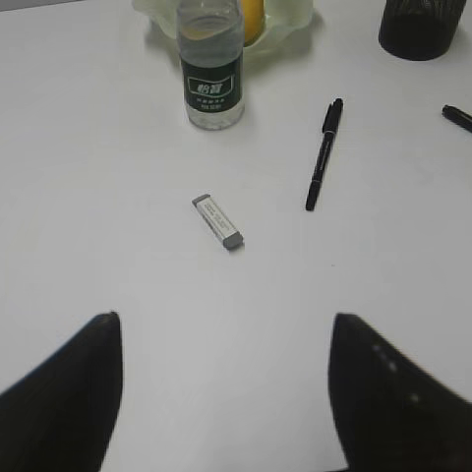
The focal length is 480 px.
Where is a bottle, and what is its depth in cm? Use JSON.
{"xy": [209, 25], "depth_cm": 40.5}
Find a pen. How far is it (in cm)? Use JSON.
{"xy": [329, 127], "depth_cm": 46.7}
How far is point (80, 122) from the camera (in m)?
0.51
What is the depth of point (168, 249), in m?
0.40
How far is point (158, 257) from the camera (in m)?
0.40
